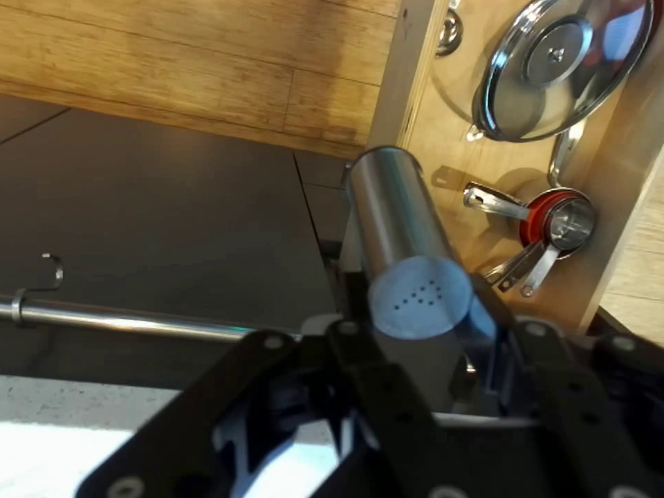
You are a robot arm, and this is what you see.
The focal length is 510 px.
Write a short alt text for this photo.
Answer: A black gripper holds a metal shaker with a perforated end beside an open wooden drawer of kitchenware.
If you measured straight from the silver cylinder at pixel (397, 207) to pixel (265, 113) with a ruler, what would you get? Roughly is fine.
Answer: About 992 millimetres, straight-line.
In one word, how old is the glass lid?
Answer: Unknown
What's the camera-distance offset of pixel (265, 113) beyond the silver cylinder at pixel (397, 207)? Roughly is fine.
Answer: About 937 millimetres.
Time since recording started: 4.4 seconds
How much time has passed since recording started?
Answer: 4.4 seconds have passed since recording started.
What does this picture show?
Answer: It shows a view from above of a gripper holding a silver cylinder with small holes in its end, next to a wooden drawer containing a glass lid and measuring cups.
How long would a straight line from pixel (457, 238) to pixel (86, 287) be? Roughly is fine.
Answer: The distance is about 397 millimetres.
